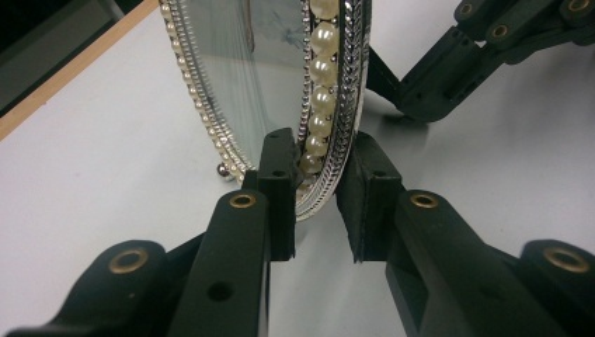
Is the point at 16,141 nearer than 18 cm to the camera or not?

Nope

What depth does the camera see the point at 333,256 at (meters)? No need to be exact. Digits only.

0.15

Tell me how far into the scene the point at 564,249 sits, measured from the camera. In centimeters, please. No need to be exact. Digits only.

6

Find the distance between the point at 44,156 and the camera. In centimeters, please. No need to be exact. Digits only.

25

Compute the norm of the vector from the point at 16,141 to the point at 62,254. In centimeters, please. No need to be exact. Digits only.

16

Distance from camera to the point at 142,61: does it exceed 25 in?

Nope

